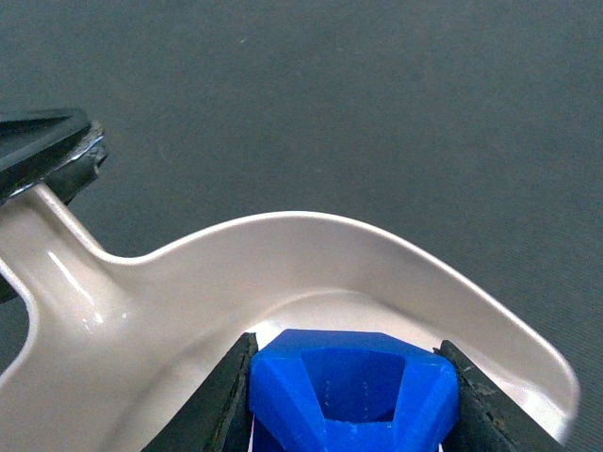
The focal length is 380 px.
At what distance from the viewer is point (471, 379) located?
0.250 ft

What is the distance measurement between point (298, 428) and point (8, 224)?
0.298 ft

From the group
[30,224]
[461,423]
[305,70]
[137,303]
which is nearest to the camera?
[461,423]

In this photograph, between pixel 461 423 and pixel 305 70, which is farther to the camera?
pixel 305 70

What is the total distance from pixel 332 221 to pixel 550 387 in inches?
4.33

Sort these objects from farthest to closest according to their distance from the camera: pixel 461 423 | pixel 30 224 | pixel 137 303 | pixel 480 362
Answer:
pixel 480 362
pixel 137 303
pixel 30 224
pixel 461 423

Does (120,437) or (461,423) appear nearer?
(461,423)

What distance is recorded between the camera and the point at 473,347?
153 mm

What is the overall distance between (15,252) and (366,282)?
11.9cm

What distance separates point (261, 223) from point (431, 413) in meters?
0.085

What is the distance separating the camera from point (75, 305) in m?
0.111

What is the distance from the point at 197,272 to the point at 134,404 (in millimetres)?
64

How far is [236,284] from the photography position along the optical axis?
15.2 centimetres

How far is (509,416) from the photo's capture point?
0.067 m

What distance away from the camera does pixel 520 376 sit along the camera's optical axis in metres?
0.150

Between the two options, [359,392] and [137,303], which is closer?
[359,392]

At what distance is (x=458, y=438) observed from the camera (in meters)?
0.074

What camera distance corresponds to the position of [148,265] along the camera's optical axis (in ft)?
0.381

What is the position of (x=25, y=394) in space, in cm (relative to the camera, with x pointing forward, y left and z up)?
(10.7, 8.1, -4.5)

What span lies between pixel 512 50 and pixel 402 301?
36.1cm

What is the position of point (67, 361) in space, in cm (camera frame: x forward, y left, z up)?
(11.4, 7.3, -3.8)

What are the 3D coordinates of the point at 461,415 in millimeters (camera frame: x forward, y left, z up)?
(74, -30, -35)

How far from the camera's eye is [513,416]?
6.7 centimetres
